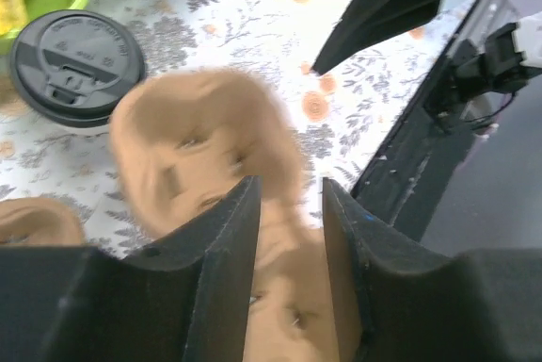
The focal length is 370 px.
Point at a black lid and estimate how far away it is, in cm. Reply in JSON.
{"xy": [76, 61], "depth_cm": 26.1}
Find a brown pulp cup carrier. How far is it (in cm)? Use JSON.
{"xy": [191, 133], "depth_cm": 24.3}
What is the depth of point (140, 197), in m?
0.196
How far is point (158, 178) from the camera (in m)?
0.215
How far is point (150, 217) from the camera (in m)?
0.193
